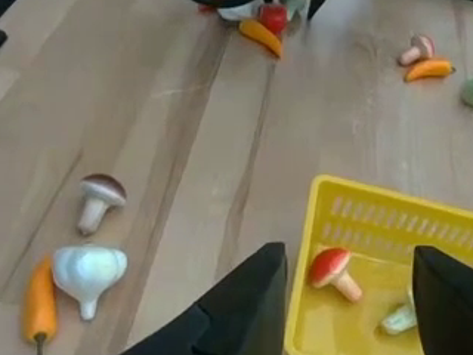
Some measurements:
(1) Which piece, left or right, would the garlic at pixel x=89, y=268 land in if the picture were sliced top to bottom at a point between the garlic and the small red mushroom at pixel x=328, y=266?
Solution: left
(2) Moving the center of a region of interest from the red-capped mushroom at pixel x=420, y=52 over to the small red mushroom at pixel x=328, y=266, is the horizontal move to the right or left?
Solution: left
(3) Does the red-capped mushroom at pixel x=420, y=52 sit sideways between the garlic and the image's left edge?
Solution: no
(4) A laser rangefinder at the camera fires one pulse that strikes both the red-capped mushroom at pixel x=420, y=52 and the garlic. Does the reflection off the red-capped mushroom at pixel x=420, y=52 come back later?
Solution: yes
